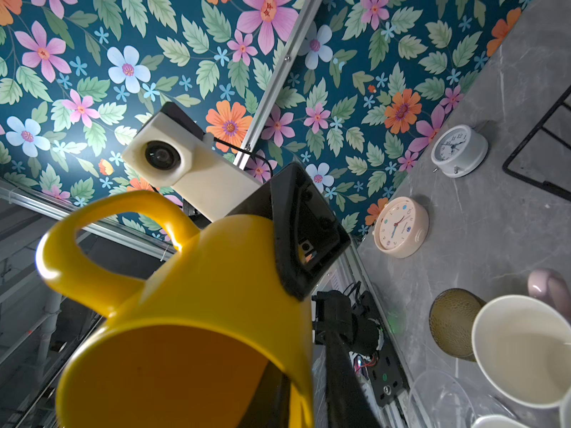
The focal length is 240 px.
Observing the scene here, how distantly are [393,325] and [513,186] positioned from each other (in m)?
0.304

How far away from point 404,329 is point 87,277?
0.480m

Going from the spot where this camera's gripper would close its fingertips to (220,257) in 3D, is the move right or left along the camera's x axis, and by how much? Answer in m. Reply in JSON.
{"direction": "left", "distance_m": 0.032}

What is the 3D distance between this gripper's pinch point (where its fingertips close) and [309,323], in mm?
9

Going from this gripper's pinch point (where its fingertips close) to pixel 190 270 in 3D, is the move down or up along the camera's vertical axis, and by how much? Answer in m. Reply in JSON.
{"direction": "up", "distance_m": 0.029}

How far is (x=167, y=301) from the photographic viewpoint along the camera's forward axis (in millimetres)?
74

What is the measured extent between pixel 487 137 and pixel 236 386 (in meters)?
0.538

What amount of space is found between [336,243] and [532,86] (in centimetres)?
49.0

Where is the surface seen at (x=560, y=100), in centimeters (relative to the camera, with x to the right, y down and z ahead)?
(27.7, -10.8, 21.3)

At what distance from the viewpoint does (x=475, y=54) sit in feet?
1.749

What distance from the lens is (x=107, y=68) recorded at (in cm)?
57.0

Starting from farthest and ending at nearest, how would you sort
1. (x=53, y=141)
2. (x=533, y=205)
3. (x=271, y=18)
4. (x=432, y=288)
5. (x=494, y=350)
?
(x=53, y=141) → (x=271, y=18) → (x=432, y=288) → (x=533, y=205) → (x=494, y=350)

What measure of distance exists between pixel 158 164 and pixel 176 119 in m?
0.032

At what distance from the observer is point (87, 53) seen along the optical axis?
22.01 inches

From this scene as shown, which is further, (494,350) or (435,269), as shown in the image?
(435,269)

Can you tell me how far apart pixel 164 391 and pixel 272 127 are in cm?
58.1

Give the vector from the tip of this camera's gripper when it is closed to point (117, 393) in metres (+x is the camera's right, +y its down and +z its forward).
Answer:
(-0.070, 0.015, 0.002)

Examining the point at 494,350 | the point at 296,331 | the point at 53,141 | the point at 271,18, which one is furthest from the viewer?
the point at 53,141

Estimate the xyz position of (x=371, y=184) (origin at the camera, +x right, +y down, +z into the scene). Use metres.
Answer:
(0.255, -0.080, 0.681)

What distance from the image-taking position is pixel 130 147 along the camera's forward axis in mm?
163

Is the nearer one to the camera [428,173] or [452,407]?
[452,407]

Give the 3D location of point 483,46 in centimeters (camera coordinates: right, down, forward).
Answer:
(47.9, -38.0, 52.6)

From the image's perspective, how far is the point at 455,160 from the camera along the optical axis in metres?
0.406

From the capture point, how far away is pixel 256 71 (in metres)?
0.561

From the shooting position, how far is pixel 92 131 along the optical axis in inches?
24.69

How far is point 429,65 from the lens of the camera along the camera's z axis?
547 millimetres

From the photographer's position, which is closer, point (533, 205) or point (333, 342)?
point (333, 342)
